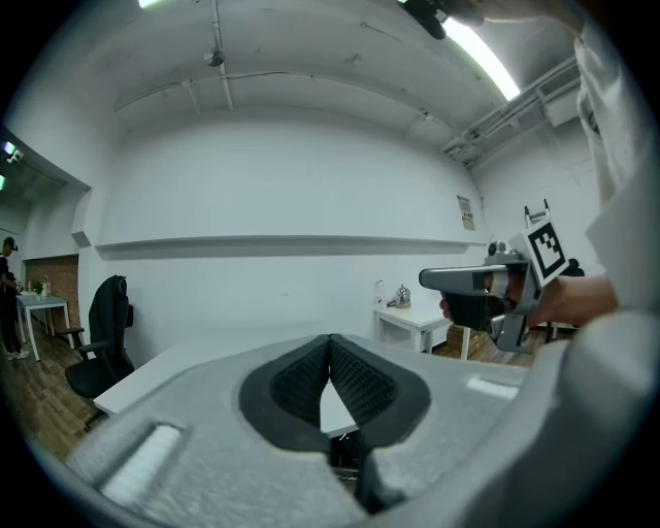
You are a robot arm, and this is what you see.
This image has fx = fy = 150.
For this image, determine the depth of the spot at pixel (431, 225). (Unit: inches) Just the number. 67.7
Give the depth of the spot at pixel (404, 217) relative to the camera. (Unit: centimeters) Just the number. 159.8
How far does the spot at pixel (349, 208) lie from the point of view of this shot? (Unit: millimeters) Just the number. 1410
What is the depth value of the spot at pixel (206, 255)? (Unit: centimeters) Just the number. 116.0
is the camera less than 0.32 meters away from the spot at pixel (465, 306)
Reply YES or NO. YES
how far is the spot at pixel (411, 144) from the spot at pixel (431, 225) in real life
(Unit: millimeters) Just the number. 1305
